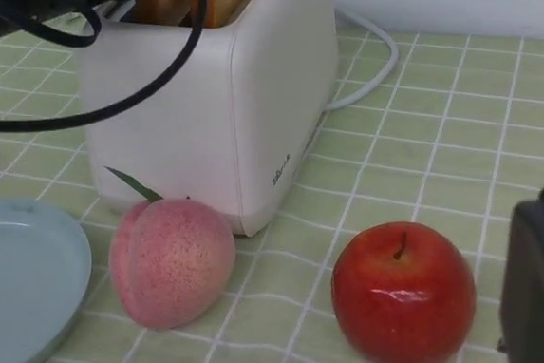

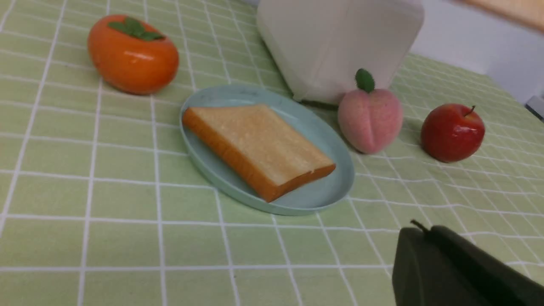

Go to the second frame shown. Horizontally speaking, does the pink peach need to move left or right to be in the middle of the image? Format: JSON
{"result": "left"}
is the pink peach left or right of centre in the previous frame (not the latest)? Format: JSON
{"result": "left"}
